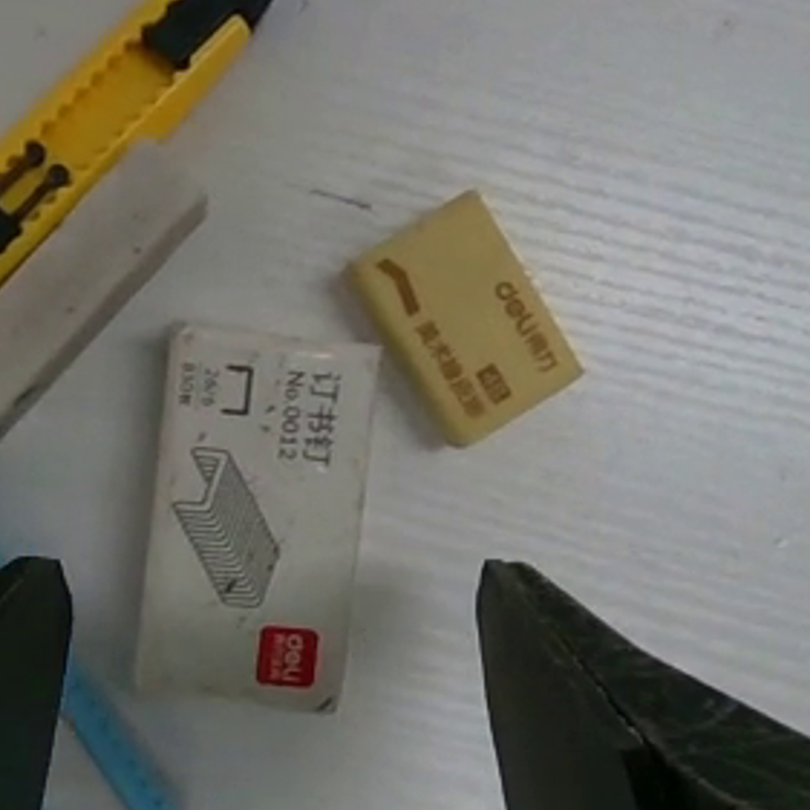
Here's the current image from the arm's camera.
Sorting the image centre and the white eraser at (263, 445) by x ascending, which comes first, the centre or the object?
the object
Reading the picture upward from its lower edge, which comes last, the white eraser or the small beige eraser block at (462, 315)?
the small beige eraser block
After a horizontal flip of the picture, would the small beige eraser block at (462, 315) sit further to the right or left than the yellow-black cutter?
left
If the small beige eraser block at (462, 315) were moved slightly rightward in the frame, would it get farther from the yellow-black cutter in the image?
yes
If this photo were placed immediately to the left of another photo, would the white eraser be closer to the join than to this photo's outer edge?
no
